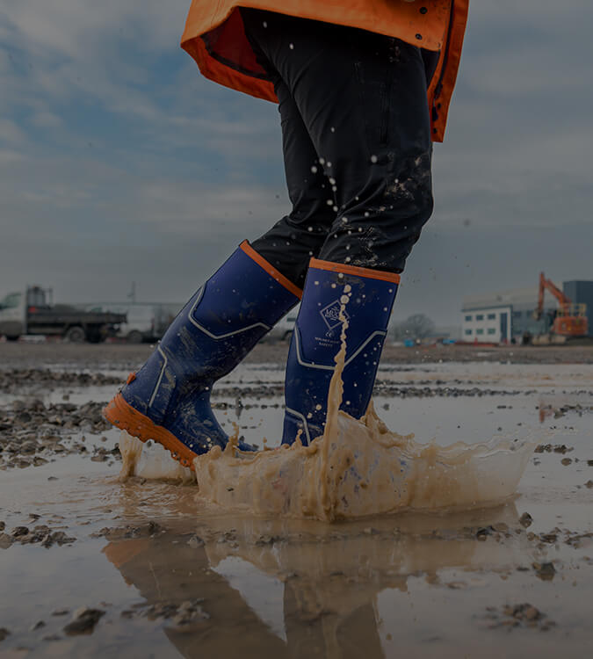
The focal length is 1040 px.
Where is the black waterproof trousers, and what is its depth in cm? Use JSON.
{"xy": [347, 143], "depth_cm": 175.1}
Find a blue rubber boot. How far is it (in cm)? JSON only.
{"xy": [202, 357], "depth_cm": 197.6}
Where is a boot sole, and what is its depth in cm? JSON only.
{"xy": [147, 430], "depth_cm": 200.4}
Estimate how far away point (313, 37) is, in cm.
178.1
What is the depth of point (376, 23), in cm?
169.6
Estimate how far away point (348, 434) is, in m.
1.690
